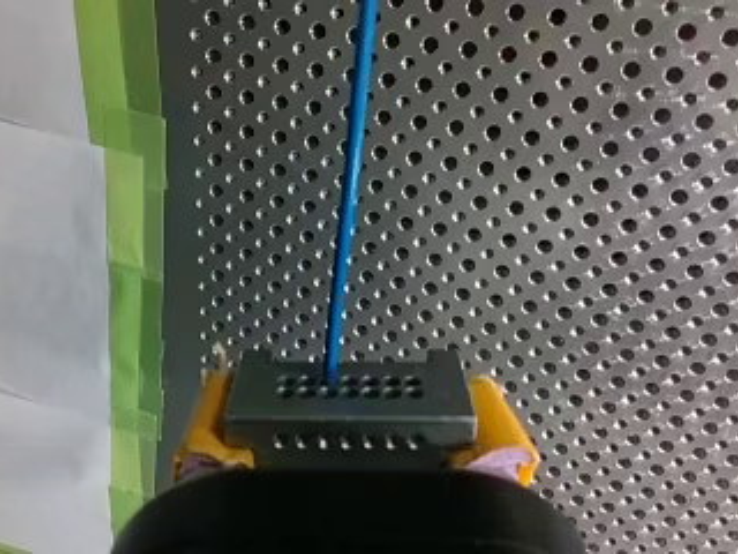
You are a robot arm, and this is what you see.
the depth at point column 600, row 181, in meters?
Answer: 0.383m
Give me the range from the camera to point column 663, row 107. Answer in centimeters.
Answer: 35.7cm
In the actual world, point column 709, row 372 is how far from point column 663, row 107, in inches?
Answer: 6.4in
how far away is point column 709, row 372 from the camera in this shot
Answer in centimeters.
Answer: 41.7cm
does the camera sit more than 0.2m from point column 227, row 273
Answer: Yep
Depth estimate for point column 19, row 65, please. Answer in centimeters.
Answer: 42.0cm
